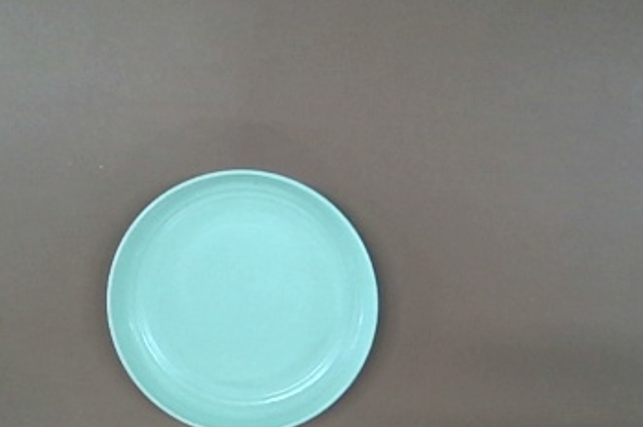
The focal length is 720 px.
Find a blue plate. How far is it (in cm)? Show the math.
Pixel: (244, 282)
Edge pixels: (107, 302), (376, 302)
Apparent size = 376 - 107 = 269 px
Actual size ~ 19.8 cm
Distance from the camera = focal length * actual size / apparent size = 720 * 19.8 / 269 = 53.0 cm
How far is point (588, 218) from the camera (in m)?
0.529
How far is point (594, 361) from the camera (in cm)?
54.3
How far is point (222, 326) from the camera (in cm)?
54.5
